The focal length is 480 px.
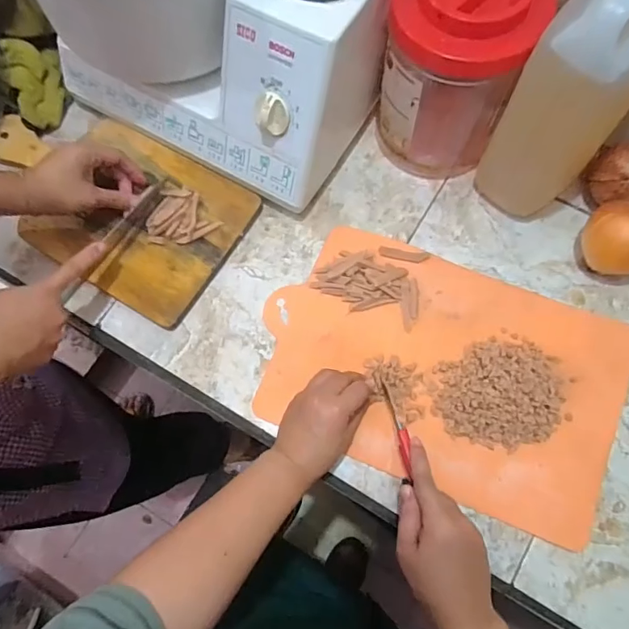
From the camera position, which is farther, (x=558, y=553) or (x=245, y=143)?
(x=245, y=143)

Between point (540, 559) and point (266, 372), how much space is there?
0.324 metres

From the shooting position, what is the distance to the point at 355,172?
59.0cm

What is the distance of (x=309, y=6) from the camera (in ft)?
1.429

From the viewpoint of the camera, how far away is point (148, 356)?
518 millimetres

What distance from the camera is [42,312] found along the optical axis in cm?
42.7

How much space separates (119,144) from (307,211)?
0.795ft

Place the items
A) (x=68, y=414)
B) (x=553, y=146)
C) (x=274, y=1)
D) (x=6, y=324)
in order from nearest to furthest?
(x=6, y=324) → (x=274, y=1) → (x=553, y=146) → (x=68, y=414)

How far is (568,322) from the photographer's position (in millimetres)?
523

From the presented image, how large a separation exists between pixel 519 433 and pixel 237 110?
1.412ft

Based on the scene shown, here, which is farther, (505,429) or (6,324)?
(505,429)

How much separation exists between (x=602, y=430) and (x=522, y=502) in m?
0.112

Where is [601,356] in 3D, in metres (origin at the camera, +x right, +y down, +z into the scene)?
(0.300, 0.045, 0.506)

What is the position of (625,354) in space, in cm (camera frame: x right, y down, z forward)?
(32.3, 4.3, 50.5)

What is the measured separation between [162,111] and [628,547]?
659mm

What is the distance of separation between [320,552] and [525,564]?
837mm

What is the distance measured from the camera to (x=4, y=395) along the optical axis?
1.705 feet

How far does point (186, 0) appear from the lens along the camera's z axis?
469mm

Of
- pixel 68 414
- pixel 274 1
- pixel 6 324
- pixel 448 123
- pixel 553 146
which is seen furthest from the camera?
pixel 68 414

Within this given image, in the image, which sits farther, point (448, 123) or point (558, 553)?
point (448, 123)

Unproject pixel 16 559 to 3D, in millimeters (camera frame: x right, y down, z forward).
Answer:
(-751, 618, 1144)

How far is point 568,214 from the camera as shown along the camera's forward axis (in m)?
0.570

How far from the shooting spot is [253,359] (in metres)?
0.516
